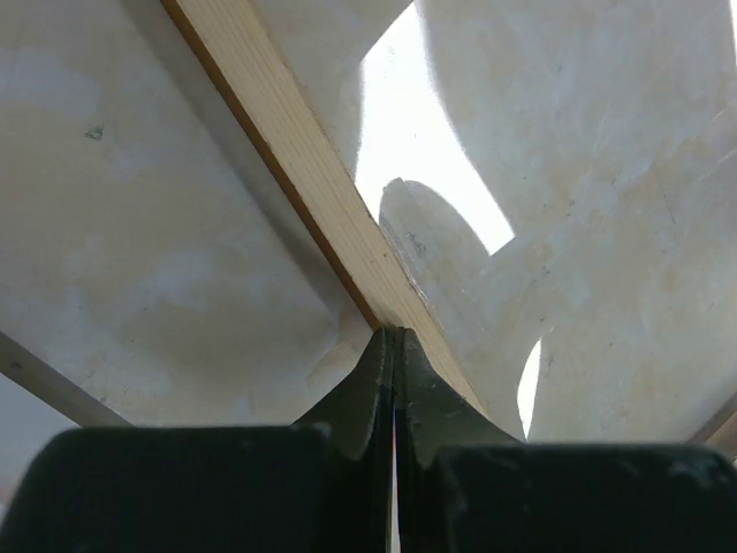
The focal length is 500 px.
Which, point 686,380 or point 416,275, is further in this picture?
point 686,380

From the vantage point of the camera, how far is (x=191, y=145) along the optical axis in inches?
5.41

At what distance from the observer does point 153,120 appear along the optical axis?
0.437 feet

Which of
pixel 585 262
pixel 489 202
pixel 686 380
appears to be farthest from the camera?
pixel 686 380

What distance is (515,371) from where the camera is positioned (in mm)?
196

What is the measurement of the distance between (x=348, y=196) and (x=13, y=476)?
0.12 m

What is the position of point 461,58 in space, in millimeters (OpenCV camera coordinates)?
(30, -71, 160)

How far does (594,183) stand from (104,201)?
16.9cm

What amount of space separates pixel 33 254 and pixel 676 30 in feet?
0.77

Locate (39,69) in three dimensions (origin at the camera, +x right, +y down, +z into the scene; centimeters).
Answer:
(-7.9, -5.0, 12.2)

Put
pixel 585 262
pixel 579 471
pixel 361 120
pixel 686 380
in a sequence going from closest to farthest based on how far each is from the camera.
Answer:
pixel 579 471, pixel 361 120, pixel 585 262, pixel 686 380

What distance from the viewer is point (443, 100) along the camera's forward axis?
0.16m

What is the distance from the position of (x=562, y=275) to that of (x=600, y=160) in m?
0.05

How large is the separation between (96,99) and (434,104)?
0.10 meters

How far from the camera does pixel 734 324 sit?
243mm

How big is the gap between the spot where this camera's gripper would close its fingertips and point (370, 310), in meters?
0.01

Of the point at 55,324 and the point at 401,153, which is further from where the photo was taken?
the point at 401,153

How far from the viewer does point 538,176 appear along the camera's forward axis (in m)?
0.18

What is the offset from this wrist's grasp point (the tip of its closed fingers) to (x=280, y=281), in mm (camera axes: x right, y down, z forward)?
(-35, -18, 5)

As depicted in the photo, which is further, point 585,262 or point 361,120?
point 585,262

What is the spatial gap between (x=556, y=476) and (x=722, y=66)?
0.24 m

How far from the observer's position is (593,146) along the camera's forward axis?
0.19 m

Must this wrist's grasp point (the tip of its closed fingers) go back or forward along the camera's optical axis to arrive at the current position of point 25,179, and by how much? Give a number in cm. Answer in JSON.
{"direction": "back", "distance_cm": 2.3}

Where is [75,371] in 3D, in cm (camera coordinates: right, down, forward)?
(-8.0, 2.6, 13.9)

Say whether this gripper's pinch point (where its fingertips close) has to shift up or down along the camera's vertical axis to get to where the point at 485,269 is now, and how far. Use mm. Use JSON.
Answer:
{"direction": "up", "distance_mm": 22}

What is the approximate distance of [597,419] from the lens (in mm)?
220

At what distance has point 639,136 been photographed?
0.638 ft
